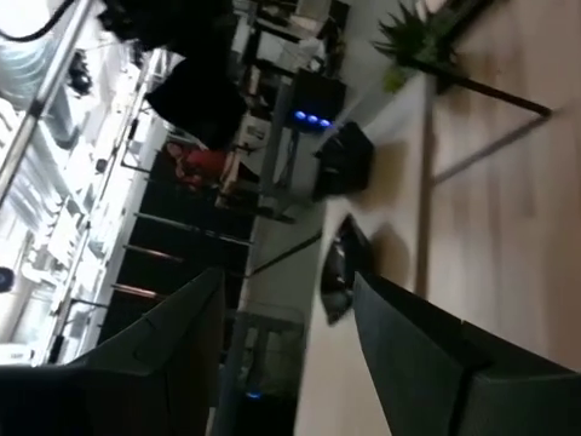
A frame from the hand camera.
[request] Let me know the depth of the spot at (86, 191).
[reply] About 150.1 in.
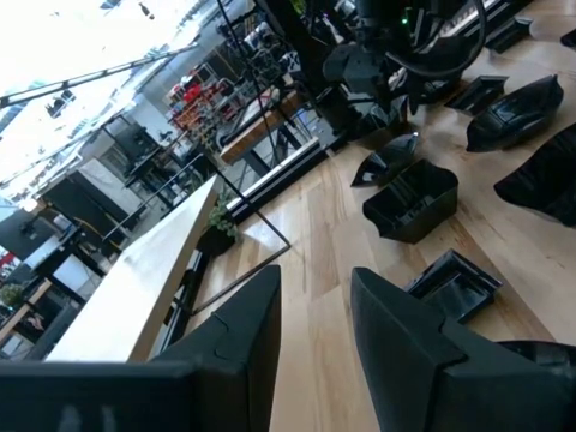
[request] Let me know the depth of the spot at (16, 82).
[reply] About 152.3 in.
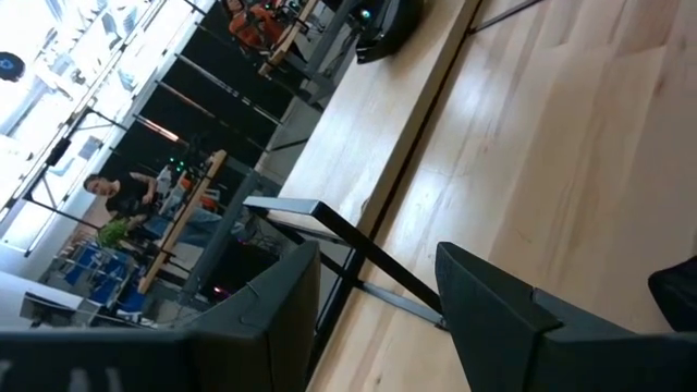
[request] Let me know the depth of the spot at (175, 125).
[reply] About 143.8 in.
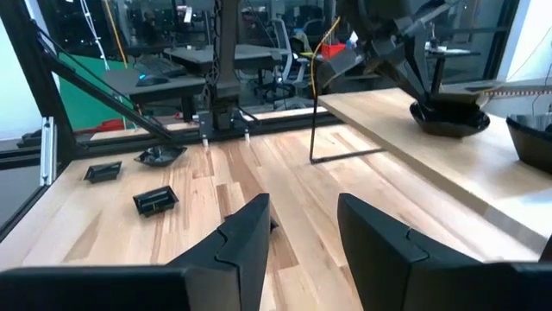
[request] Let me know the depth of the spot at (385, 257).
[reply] About 2.7 in.
